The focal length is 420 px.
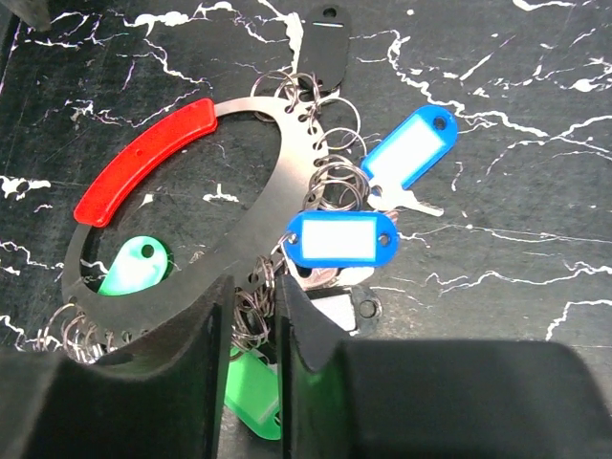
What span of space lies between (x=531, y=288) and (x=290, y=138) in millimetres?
115

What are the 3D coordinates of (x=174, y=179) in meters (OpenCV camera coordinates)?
(-0.061, -0.023, 0.189)

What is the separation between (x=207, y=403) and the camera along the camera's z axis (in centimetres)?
8.6

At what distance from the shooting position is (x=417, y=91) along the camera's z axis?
190 mm

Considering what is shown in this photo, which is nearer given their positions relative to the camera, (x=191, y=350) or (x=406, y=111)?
(x=191, y=350)

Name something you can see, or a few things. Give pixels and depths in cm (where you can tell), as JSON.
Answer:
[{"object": "keyring", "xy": [251, 182]}, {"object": "black tag", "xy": [325, 49], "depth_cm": 19.9}]

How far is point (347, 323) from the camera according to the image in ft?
0.549

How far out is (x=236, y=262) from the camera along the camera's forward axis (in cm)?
16.7

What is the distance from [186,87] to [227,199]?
0.062 m

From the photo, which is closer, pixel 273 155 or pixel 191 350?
pixel 191 350

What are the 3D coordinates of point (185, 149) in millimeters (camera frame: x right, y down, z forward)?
(-57, -38, 192)

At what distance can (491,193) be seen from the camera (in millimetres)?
177

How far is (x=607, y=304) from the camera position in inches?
6.49

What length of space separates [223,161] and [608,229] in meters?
0.161

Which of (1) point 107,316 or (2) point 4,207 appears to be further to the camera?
(2) point 4,207

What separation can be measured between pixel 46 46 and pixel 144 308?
0.158 metres

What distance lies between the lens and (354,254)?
0.535 feet

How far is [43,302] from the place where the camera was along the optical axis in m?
0.180
